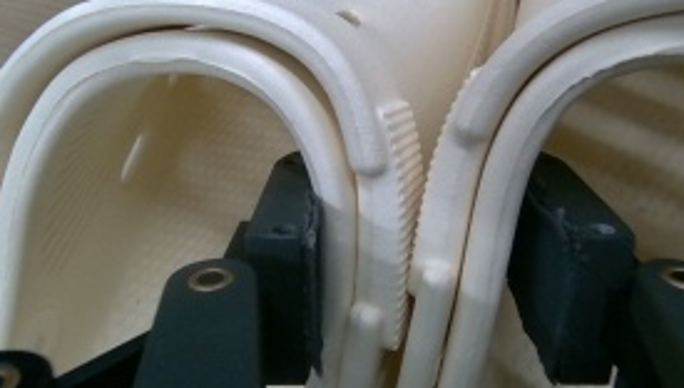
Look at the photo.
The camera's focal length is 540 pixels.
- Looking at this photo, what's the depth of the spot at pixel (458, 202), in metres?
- 0.081m
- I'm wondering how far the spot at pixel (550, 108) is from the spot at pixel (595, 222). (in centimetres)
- 1.7cm
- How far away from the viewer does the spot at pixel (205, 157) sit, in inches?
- 7.4in
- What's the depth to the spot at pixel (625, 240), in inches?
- 2.7in
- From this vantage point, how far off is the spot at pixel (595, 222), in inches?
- 2.9in
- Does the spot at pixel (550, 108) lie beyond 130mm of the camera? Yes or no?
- no
